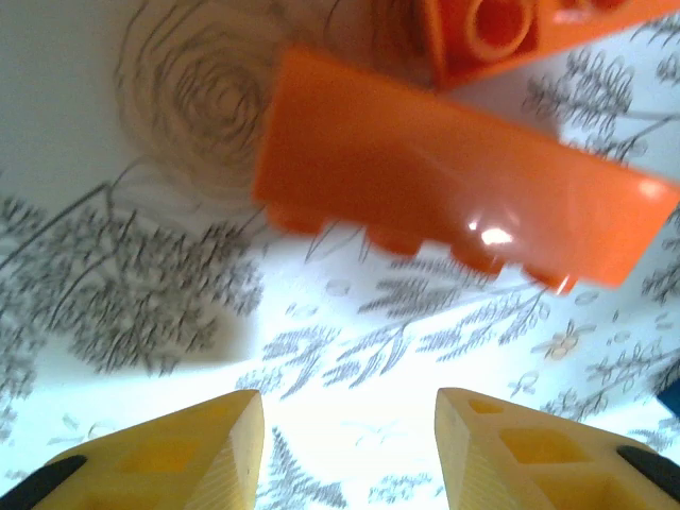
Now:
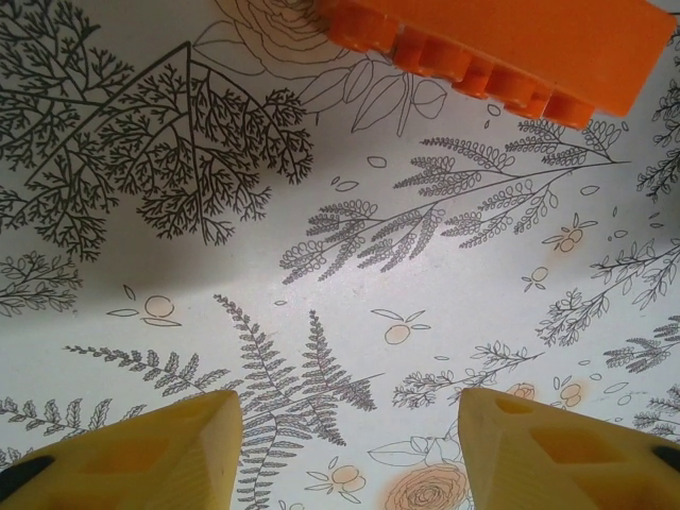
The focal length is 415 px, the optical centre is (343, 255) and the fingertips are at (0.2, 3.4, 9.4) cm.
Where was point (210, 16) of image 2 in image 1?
[129, 156]
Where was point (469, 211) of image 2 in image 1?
[445, 328]
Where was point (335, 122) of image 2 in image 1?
[285, 254]
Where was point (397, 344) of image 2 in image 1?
[370, 450]
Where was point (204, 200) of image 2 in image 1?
[142, 336]
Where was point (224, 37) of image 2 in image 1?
[148, 176]
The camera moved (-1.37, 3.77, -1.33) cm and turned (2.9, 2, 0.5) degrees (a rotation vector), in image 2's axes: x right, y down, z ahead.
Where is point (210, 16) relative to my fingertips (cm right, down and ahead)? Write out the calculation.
Same point in image 1: (129, 156)
Lens distortion: small
Corrected for the turn = (129, 156) rotated by (-2.9, -2, -0.5) degrees = (112, 178)
Parallax in y = 178 - 16 = 162 px
Pixels from centre = 178 - 255 = -77 px
Depth = (focal length * move down - pixels from centre * move ahead) / parallax = (415 * 3.77 - (-77) * (-1.33)) / 162 = (1564.55 - 102.41) / 162 = 1462.14 / 162 = 9.0 cm
Right of the camera = (x - centre x) * depth / focal length = (210 - 343) * 9.0 / 415 = -2.9 cm
Down from the camera = (y - centre y) * depth / focal length = (16 - 255) * 9.0 / 415 = -5.2 cm
From the fingertips = (right, down, depth) - fingertips = (-2.9, -5.2, 9.0) - (0.2, 3.4, 9.4) = (-3.1, -8.6, -0.4) cm
Between the fingers? no
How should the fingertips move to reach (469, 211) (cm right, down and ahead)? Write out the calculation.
Same point in image 1: (445, 328)
Lens distortion: small
Corrected for the turn = (445, 328) rotated by (-2.9, -2, -0.5) degrees = (431, 348)
Parallax in y = 348 - 211 = 137 px
Pixels from centre = 348 - 255 = 93 px
Depth = (focal length * move down - pixels from centre * move ahead) / parallax = (415 * 3.77 - 93 * (-1.33)) / 137 = (1564.55 - (-123.69)) / 137 = 1688.24 / 137 = 12.3 cm
Right of the camera = (x - centre x) * depth / focal length = (469 - 343) * 12.3 / 415 = 3.7 cm
Down from the camera = (y - centre y) * depth / focal length = (211 - 255) * 12.3 / 415 = -1.3 cm
From the fingertips = (right, down, depth) - fingertips = (3.7, -1.3, 12.3) - (0.2, 3.4, 9.4) = (3.5, -4.7, 2.9) cm
Between the fingers? no
